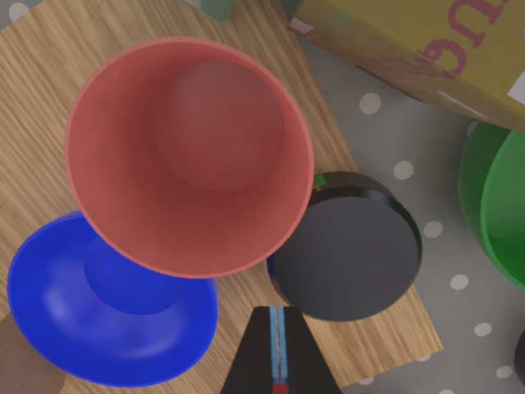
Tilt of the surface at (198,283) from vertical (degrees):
51
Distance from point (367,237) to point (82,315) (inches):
7.4
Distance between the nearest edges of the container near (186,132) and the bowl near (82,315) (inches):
0.4
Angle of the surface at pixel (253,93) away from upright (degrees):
90
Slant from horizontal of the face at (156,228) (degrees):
86
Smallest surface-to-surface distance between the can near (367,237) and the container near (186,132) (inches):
0.5
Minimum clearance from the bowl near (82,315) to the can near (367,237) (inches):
1.2
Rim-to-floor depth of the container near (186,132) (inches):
3.2
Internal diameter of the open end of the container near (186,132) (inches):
3.4
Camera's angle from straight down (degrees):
21
